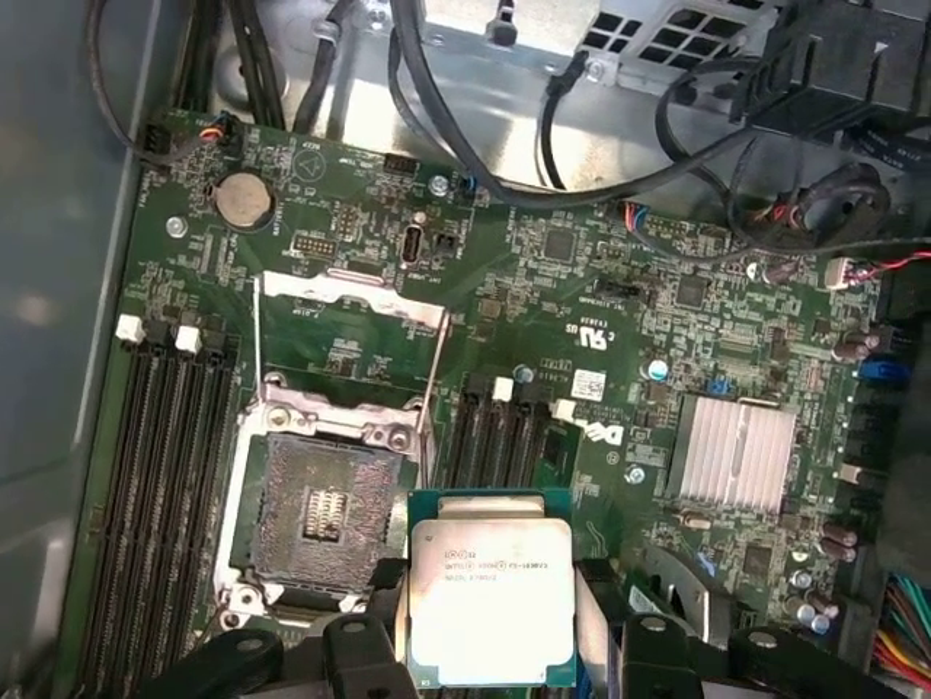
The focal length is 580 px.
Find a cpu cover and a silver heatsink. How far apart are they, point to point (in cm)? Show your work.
Cpu cover: at (351, 286), depth ~ 22.5 cm
Silver heatsink: at (735, 456), depth ~ 23.0 cm
Difference in the image plane ~ 16.7 cm
Depth difference = 23.0 - 22.5 = 0.5 cm
Total distance = sqrt(difference in the image plane**2 + depth difference**2) = sqrt(16.7**2 + 0.5**2) = 16.7 cm
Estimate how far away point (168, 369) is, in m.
0.214
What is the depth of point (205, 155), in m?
0.219
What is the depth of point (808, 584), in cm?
24.6
